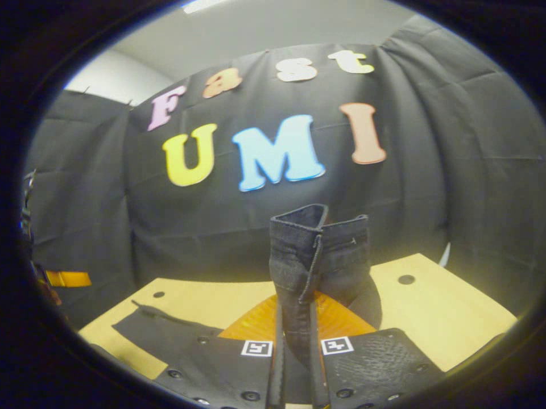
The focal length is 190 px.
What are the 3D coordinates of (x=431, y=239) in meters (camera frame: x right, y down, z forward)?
(0.727, 0.181, 0.591)

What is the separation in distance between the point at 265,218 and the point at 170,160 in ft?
1.977

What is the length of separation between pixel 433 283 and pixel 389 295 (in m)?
0.147

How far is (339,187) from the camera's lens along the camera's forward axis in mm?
657

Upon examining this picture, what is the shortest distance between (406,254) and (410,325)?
0.542 metres

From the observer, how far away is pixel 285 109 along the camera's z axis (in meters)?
0.683

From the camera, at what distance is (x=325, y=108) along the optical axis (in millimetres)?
650

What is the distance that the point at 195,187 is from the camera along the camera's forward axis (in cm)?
77.5

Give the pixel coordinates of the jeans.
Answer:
[156, 332]

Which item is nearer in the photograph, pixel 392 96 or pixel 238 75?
pixel 392 96

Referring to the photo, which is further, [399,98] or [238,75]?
[238,75]

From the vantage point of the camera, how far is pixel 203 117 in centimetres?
77.2

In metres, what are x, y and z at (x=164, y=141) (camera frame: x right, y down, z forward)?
(-0.604, -0.390, 0.817)

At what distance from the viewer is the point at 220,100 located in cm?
75.5

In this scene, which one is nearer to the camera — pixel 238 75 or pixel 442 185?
pixel 442 185

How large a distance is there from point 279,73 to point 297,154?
0.536 m

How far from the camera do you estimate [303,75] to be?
664 mm

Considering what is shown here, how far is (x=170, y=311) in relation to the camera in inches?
16.38
